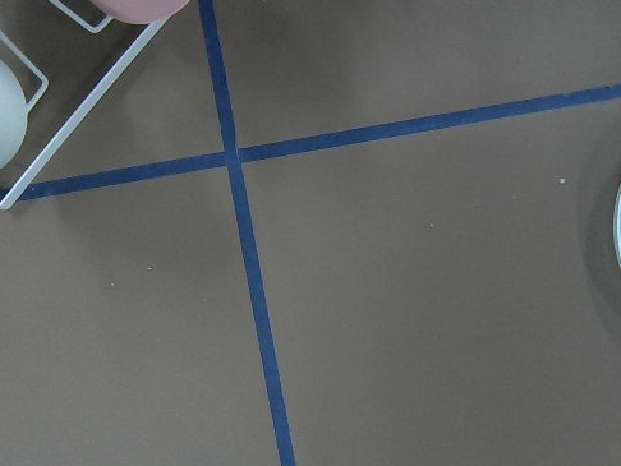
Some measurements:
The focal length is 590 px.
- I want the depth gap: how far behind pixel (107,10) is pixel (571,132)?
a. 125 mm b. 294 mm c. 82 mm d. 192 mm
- c
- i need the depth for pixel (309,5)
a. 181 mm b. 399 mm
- b
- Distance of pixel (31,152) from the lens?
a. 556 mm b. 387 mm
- b
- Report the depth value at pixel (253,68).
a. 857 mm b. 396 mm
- b
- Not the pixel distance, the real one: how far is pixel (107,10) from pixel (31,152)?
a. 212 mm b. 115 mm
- b
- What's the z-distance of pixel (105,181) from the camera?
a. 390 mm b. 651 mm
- a
